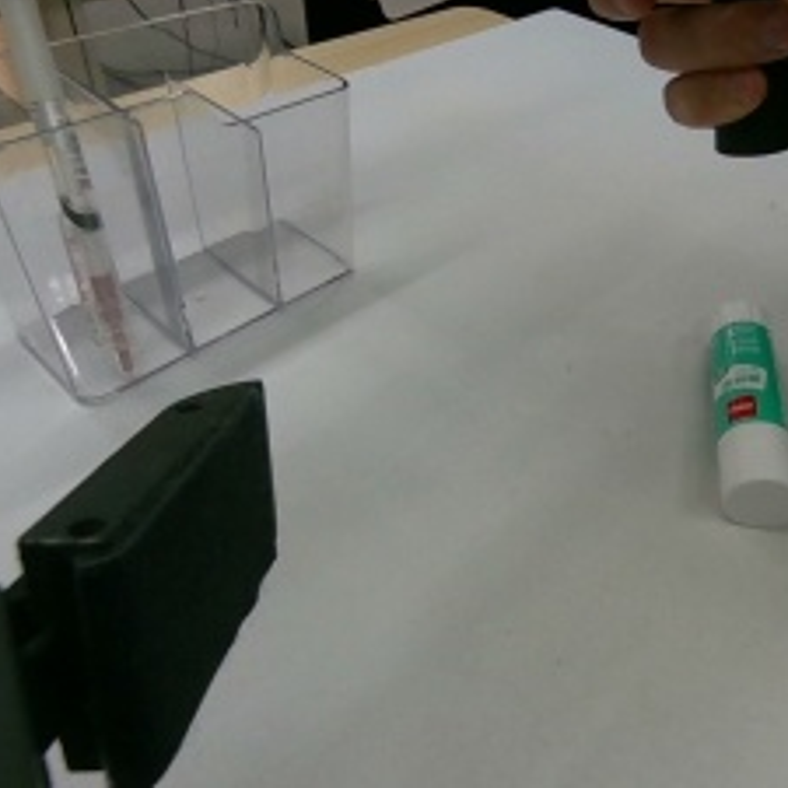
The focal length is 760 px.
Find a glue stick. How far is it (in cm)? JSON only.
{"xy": [754, 460], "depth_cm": 24.8}
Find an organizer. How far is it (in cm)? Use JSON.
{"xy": [194, 138], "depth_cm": 24.7}
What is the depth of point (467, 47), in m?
0.565
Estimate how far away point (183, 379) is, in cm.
28.5
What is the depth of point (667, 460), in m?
0.277
